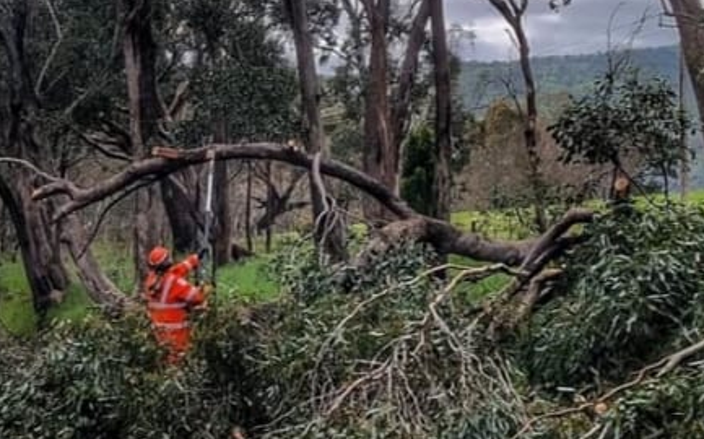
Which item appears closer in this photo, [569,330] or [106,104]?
[569,330]

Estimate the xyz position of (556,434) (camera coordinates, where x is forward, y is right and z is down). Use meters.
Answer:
(7.79, 1.01, 1.07)

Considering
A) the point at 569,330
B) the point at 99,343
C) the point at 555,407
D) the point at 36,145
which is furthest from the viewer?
the point at 36,145

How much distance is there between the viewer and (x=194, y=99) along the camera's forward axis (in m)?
28.5

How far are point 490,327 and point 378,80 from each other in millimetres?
13119

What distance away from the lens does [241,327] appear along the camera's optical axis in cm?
1091

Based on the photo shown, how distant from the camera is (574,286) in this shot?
10414 mm

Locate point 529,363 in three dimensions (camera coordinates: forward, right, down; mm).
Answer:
(9835, 1111, 904)

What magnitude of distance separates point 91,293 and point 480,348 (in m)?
12.1

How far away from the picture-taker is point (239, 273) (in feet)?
85.0

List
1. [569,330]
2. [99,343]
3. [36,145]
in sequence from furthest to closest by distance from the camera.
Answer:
[36,145] → [99,343] → [569,330]

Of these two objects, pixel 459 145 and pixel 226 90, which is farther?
pixel 459 145

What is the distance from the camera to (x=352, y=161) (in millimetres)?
39261

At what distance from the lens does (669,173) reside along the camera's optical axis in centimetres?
1272

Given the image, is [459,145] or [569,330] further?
[459,145]

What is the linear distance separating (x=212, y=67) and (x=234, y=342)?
18442 mm

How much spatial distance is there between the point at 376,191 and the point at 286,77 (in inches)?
551

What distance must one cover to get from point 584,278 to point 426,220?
3.16 m

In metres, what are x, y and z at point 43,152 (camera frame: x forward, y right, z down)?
(23.71, -4.91, -1.06)

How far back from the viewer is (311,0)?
111ft

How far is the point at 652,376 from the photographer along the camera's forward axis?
26.7 ft

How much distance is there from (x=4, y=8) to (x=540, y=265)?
17846 millimetres

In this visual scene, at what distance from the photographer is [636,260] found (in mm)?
9591
